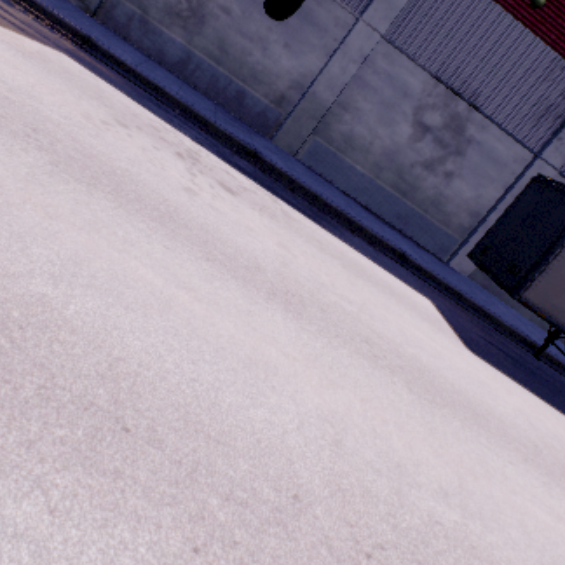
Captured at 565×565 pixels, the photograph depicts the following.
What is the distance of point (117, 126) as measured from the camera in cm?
856

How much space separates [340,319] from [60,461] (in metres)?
5.34

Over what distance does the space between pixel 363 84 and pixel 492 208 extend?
657 cm

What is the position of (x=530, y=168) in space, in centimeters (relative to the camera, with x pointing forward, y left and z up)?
(1989, -864, 414)

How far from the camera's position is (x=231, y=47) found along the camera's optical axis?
1715 cm

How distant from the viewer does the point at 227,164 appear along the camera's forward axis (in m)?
11.7

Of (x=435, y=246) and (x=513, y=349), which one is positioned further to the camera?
(x=435, y=246)

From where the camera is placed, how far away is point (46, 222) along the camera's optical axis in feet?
15.1

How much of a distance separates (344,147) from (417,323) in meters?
9.85

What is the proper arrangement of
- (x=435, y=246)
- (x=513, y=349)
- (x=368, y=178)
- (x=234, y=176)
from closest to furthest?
(x=234, y=176) < (x=513, y=349) < (x=368, y=178) < (x=435, y=246)

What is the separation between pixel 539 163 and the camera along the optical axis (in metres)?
19.8

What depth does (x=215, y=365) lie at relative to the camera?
463 cm

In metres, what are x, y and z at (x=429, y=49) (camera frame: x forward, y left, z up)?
(17.92, -4.88, 7.79)

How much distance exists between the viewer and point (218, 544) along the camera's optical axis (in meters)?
3.18

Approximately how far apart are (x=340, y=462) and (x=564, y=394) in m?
11.9

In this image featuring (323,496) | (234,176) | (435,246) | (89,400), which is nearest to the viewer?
(89,400)

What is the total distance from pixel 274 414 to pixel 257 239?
13.6 feet

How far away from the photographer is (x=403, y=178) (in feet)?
64.8

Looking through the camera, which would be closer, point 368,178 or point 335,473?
point 335,473

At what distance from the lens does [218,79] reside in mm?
17532

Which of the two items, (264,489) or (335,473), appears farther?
(335,473)

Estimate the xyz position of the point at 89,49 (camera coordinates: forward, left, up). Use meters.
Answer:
(12.25, 4.61, 5.55)

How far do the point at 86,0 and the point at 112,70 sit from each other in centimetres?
560
